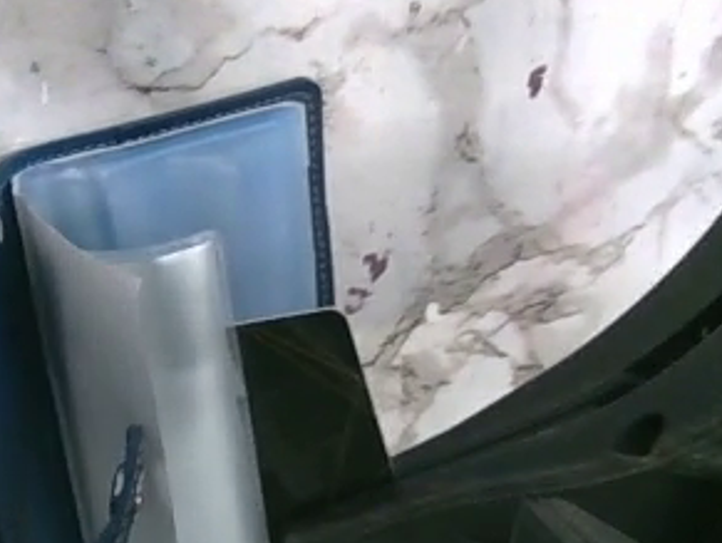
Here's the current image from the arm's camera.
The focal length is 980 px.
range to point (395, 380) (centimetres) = 30.1
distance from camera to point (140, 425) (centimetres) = 17.1
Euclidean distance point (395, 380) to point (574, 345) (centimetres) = 9.8
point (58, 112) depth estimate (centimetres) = 19.9
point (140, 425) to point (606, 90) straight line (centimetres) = 22.2
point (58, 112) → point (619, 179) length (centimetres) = 22.1
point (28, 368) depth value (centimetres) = 18.1
